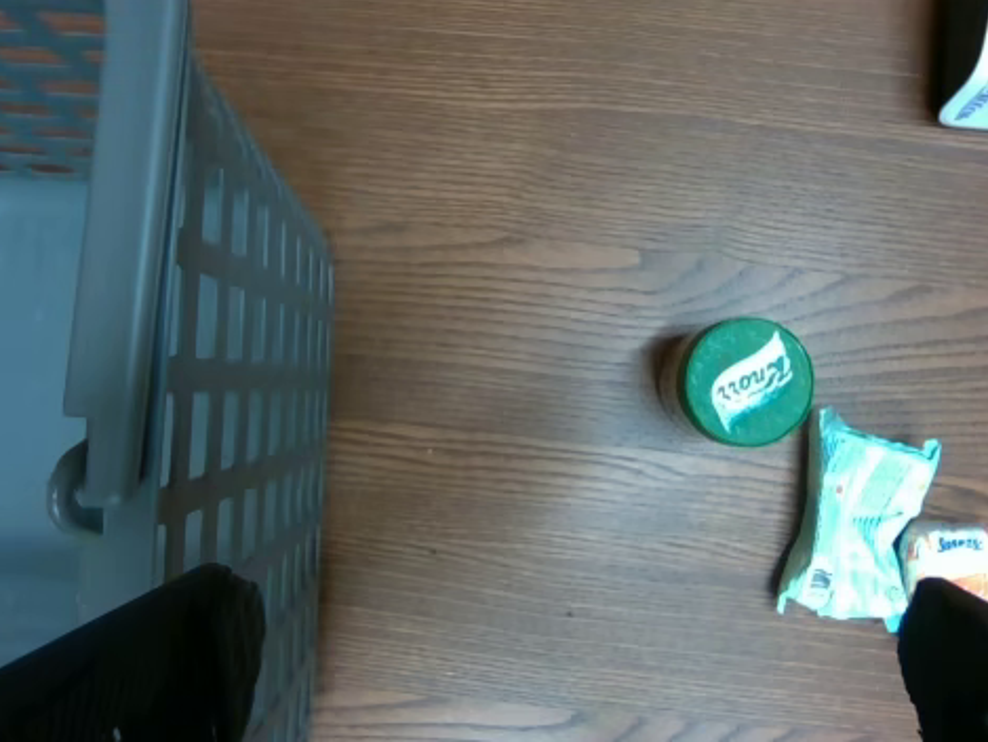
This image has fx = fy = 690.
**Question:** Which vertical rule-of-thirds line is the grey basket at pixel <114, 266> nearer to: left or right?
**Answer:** left

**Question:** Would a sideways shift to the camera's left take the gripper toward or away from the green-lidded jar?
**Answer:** away from

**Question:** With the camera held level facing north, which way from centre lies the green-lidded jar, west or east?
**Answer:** east

